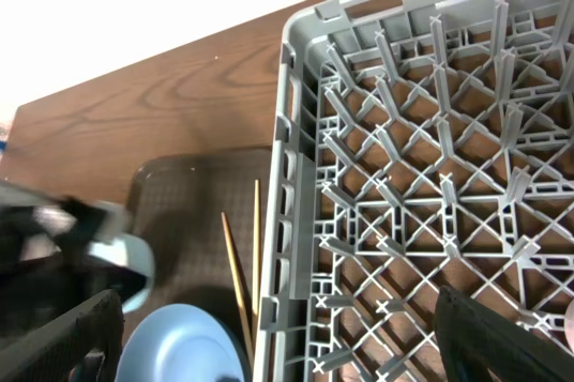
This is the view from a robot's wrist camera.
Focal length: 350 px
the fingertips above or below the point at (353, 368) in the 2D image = above
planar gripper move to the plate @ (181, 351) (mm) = 134 to the left; 312 down
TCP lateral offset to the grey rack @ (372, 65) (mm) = 112 to the right
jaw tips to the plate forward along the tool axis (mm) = 254
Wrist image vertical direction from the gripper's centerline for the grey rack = up
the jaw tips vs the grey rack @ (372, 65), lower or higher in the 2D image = lower
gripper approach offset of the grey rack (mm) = 395
